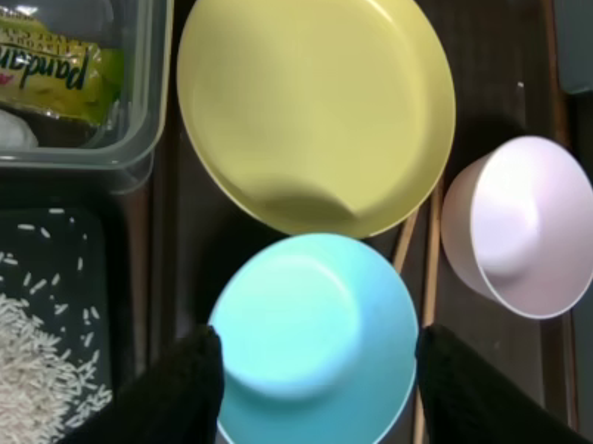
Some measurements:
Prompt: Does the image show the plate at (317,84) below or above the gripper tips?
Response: above

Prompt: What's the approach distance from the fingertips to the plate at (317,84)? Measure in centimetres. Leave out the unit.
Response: 23.4

